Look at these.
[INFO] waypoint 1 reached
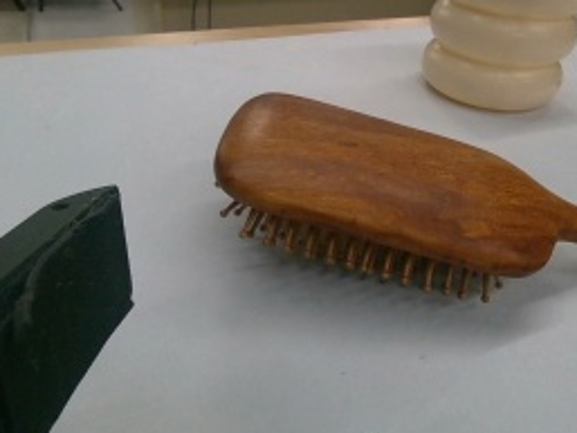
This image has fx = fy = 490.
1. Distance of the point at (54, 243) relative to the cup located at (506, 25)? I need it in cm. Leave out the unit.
31.7
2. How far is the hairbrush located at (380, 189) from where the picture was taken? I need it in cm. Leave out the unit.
17.1
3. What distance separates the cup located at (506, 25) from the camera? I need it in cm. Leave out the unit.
30.3
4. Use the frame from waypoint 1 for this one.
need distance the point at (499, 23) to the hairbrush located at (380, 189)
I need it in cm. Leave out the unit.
20.6
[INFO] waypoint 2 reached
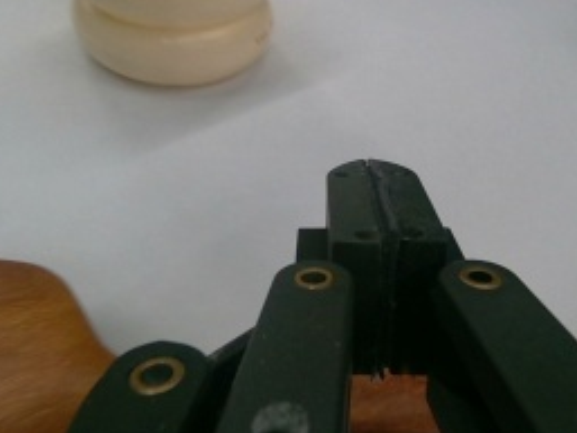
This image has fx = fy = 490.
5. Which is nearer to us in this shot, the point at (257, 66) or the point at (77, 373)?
point at (77, 373)
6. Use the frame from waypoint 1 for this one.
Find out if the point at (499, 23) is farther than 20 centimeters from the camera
Yes
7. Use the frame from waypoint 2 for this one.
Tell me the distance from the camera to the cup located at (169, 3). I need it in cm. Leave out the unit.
21.3
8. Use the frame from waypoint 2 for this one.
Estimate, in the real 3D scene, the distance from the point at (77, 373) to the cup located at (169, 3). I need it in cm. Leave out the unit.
16.1
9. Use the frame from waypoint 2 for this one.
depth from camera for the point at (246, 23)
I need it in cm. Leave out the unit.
24.2
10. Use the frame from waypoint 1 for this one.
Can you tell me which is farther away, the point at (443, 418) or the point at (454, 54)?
point at (454, 54)
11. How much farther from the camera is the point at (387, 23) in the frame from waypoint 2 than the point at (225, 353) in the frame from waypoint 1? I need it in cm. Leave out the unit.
15.3
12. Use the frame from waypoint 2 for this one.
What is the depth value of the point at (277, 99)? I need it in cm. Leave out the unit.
25.9
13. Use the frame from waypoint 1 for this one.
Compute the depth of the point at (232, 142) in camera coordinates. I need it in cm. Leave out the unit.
18.0
